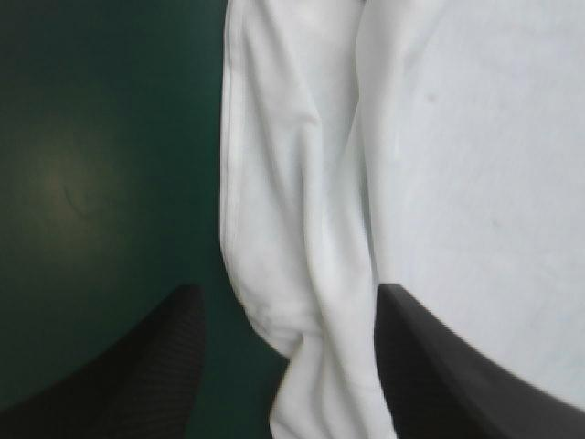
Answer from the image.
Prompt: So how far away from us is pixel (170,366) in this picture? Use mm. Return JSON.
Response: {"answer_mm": 90}

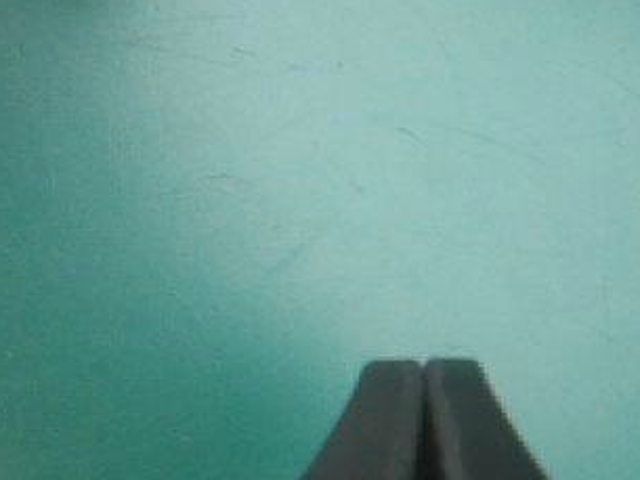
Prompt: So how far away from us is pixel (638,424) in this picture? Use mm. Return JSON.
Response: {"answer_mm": 335}

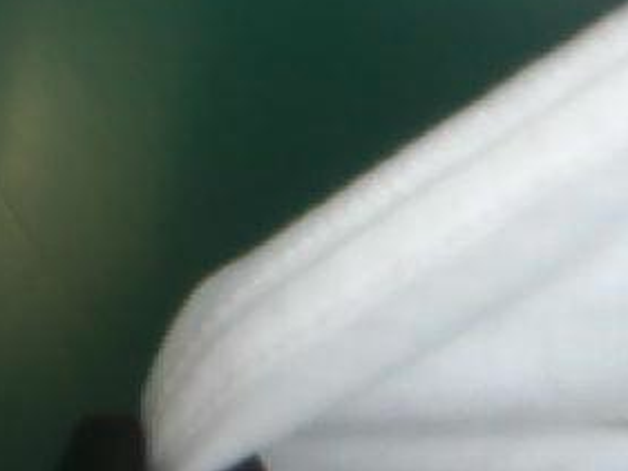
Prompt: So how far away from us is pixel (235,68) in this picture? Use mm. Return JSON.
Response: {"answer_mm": 155}

